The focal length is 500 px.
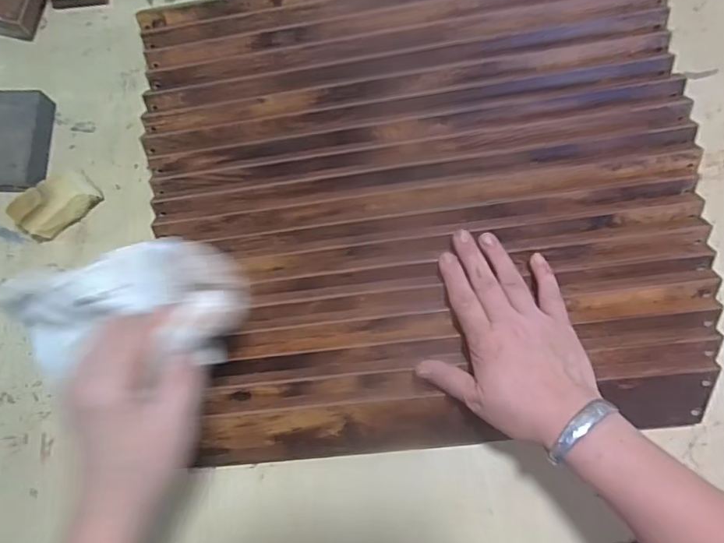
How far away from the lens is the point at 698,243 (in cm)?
42.3

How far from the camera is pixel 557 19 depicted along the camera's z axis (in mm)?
483

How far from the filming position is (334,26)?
0.492m

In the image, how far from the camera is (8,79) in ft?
1.855

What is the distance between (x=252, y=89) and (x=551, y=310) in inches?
12.90

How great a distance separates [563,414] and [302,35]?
39.5cm

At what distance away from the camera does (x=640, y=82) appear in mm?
466

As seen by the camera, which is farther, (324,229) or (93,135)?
(93,135)

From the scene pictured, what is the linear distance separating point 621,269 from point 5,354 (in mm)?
579

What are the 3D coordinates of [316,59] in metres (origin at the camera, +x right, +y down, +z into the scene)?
(-0.043, -0.187, 0.485)

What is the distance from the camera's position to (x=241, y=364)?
1.383 feet

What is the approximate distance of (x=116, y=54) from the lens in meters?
0.561

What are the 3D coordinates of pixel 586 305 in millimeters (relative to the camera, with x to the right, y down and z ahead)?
(179, 31, 414)

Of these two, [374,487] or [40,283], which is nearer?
[40,283]

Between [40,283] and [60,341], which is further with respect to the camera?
[60,341]

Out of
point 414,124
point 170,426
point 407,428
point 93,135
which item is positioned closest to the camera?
point 170,426

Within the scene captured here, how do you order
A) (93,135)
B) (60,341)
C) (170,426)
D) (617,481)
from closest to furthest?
(170,426) → (617,481) → (60,341) → (93,135)

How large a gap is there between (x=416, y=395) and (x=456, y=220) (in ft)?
0.498

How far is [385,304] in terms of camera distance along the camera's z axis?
1.403 feet

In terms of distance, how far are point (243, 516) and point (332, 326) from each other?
193 mm

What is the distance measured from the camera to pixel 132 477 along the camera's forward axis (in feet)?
0.875

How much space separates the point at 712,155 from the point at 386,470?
41.3cm

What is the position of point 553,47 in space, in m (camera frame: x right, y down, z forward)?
(0.164, -0.189, 0.476)
